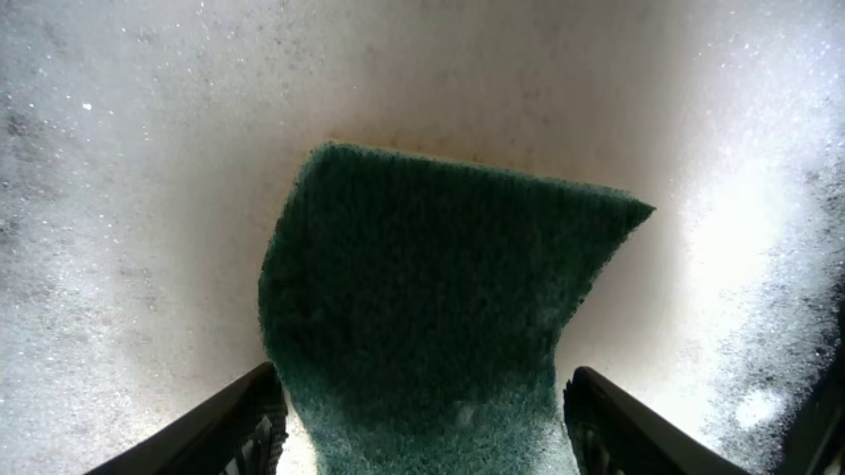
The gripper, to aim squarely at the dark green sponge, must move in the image up.
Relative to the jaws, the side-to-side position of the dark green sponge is 0.3 cm right.
